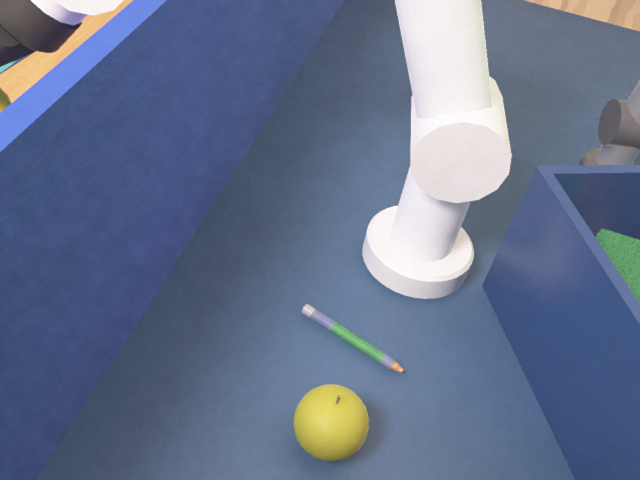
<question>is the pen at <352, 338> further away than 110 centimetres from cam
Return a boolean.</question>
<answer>False</answer>
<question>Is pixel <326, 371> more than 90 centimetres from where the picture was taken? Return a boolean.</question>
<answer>False</answer>
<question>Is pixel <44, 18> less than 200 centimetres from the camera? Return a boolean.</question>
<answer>True</answer>
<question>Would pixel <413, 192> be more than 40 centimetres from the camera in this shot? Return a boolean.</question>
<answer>True</answer>
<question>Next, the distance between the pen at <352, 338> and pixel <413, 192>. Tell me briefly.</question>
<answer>Going straight from the pen at <352, 338> to pixel <413, 192> covers 15.7 centimetres.</answer>
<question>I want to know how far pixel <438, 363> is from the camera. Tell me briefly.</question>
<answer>The camera sees pixel <438, 363> at a depth of 70.8 centimetres.</answer>
